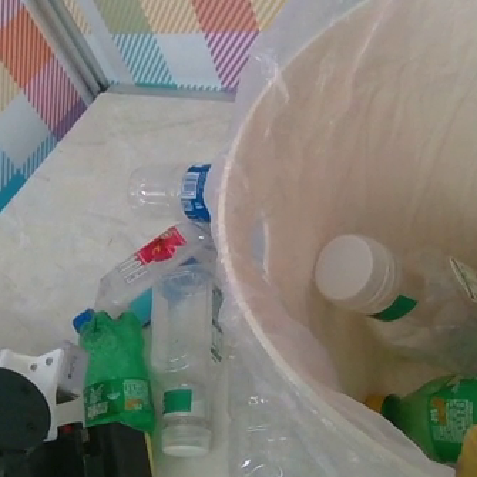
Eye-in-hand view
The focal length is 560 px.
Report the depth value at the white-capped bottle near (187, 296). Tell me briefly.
The camera is 19.9 inches from the white-capped bottle near (187, 296).
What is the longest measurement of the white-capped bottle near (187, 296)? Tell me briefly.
It's 6.7 inches long.
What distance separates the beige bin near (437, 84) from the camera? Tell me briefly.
It's 11.9 inches away.
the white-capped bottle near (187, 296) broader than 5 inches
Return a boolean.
False
